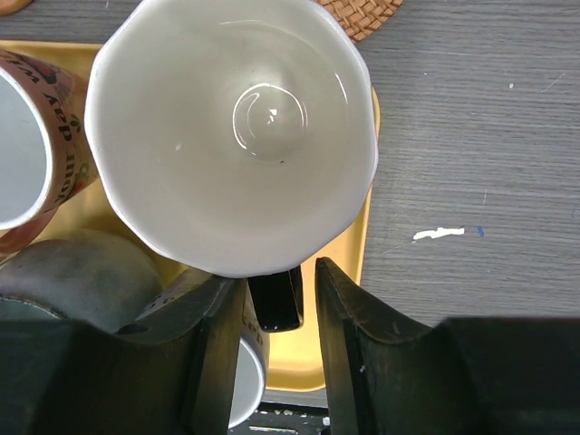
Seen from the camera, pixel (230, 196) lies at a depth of 12.5 cm.
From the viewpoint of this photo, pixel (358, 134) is 10.7 cm away.
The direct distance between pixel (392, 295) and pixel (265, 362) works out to 11.4 cm.
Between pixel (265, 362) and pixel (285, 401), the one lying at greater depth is pixel (285, 401).
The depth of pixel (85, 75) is 20.0 cm.
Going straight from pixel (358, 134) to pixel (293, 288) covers 5.8 cm.
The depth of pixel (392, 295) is 23.9 cm.
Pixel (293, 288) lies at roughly 12.9 cm from the camera.
